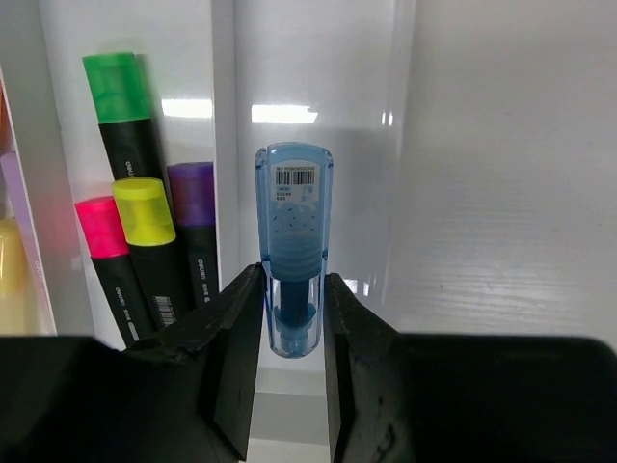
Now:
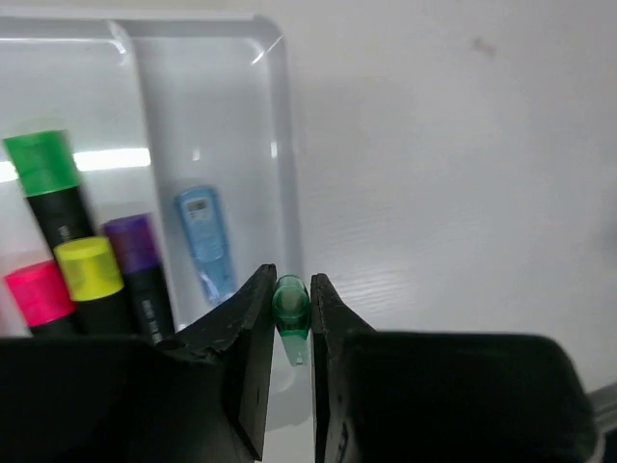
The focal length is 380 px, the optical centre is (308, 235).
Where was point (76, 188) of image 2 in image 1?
[148, 121]
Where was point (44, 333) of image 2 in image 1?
[105, 269]
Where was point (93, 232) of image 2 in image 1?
[161, 174]
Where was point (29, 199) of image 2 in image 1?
[100, 126]
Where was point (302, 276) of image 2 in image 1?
[392, 274]
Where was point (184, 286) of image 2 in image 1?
[250, 253]
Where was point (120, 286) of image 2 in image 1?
[172, 238]
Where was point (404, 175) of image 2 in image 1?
[576, 166]
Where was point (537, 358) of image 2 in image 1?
on the gripper
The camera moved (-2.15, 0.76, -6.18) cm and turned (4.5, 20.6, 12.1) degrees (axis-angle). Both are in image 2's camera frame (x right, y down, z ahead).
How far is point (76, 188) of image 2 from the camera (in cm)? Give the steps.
In image 1: (148, 121)
Lens distortion: small
Without the rotation = (148, 121) rotated by (-4.5, -20.6, -12.1) degrees = (-70, 188)
Shift in x = -70 - 76 = -146 px
Pixels from centre = -70 - 308 = -378 px
Depth = (focal length * move right - pixels from centre * move ahead) / shift = (380 * (-2.15) - (-378) * (-6.18)) / (-146) = (-817 - 2336.04) / (-146) = -3153.04 / (-146) = 21.6 cm
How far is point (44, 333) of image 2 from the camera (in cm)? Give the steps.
In image 1: (105, 269)
Lens distortion: small
Without the rotation = (105, 269) rotated by (-4.5, -20.6, -12.1) degrees = (-108, 391)
Shift in x = -108 - 44 = -152 px
Pixels from centre = -108 - 308 = -416 px
Depth = (focal length * move right - pixels from centre * move ahead) / shift = (380 * (-2.15) - (-416) * (-6.18)) / (-152) = (-817 - 2570.88) / (-152) = -3387.88 / (-152) = 22.3 cm
